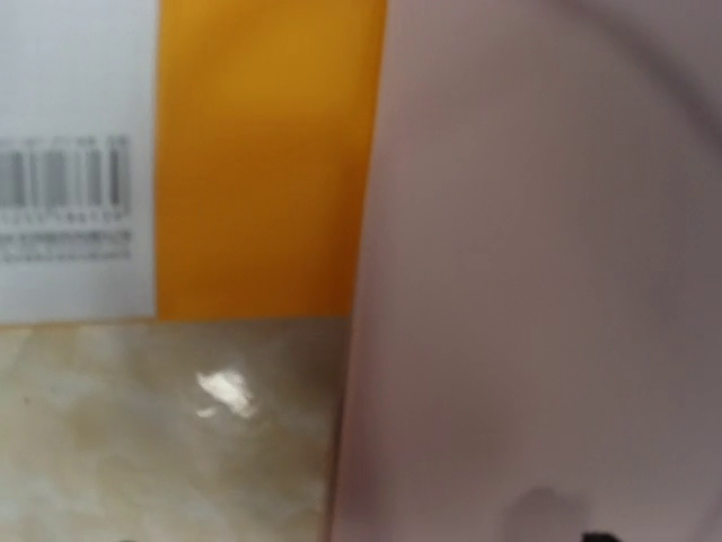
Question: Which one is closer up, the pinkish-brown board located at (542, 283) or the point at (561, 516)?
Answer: Pretty sure it's the pinkish-brown board located at (542, 283).

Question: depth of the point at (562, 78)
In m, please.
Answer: I'd estimate 0.101 m.

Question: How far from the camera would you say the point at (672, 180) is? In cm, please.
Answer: I'd estimate 11.6 cm.

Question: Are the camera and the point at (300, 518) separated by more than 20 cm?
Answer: no

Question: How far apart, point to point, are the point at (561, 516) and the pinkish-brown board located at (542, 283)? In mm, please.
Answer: Estimated: 68 mm.

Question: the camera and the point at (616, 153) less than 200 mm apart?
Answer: yes

